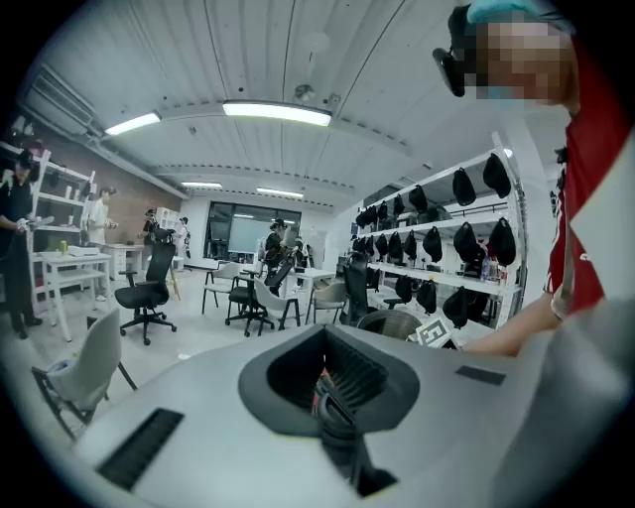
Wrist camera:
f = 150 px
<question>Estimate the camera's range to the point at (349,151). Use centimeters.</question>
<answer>about 230.1 cm</answer>
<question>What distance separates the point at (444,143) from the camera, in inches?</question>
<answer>about 61.0 in</answer>
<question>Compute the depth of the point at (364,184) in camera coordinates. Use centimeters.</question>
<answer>about 344.8 cm</answer>
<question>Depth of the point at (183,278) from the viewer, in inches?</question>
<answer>about 124.2 in</answer>
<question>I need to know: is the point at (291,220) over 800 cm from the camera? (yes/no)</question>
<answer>no</answer>
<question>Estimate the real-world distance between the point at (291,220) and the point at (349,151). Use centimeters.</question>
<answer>about 297.8 cm</answer>
